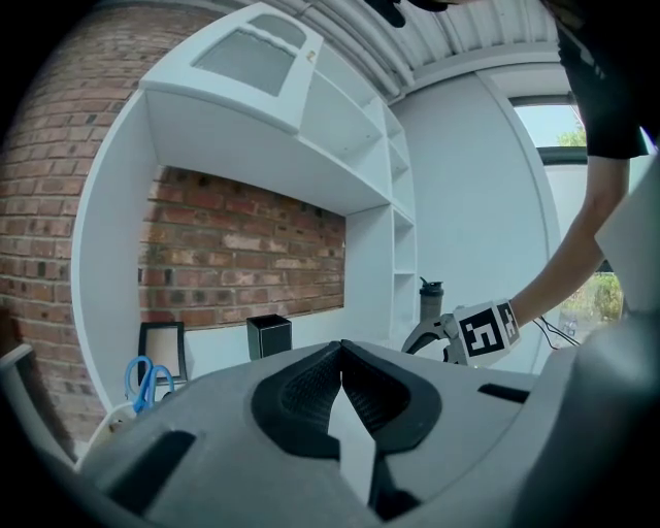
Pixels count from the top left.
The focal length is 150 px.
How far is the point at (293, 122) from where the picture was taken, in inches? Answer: 8.8 in.
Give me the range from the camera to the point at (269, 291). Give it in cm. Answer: 52.7 cm.
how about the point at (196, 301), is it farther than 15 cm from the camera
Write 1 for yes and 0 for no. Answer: 1
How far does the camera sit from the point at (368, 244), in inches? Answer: 23.6 in.
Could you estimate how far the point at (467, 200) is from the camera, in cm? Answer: 75.6 cm.
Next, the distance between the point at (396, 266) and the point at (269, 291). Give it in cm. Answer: 60.9 cm.
